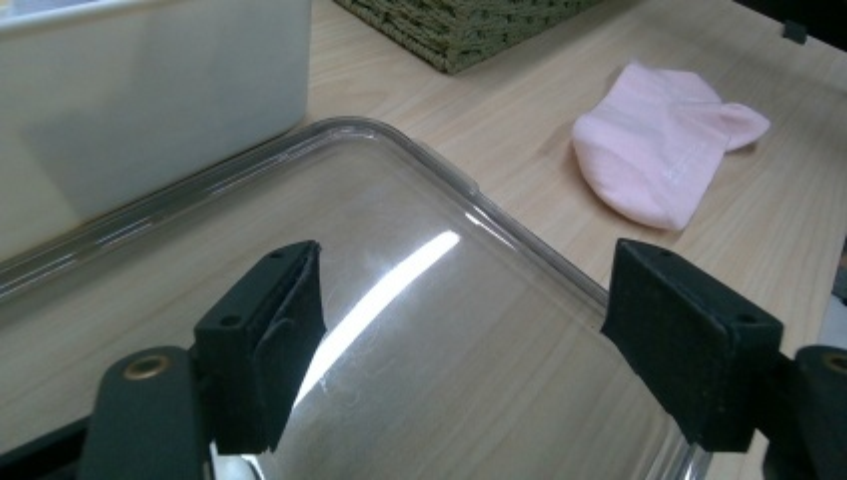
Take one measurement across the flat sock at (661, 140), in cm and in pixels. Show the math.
Real size ≈ 8.3 cm
Edges: (608, 95), (710, 181)
Size in the image = √((710 - 608)² + (181 - 95)²) = 133 px
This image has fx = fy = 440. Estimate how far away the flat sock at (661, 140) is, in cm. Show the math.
Depth = focal length × real size / size in the image = 440 × 8.3 / 133 = 27.5 cm
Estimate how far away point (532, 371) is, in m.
0.157
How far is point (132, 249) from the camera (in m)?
0.157
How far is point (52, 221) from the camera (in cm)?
14.6
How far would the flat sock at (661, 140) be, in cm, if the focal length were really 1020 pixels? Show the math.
Depth = focal length × real size / size in the image = 1020 × 8.3 / 133 = 63.7 cm
